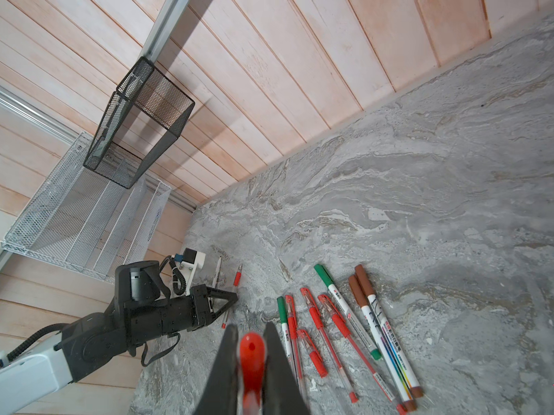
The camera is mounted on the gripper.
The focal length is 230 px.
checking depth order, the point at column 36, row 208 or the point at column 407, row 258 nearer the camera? point at column 407, row 258
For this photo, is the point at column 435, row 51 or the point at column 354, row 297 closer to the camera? point at column 354, row 297
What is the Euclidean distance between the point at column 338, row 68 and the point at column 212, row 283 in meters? 0.527
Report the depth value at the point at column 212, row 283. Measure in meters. 0.569
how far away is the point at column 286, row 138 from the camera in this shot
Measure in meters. 0.618
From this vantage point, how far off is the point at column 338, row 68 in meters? 0.470
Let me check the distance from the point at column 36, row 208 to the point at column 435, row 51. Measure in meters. 0.900
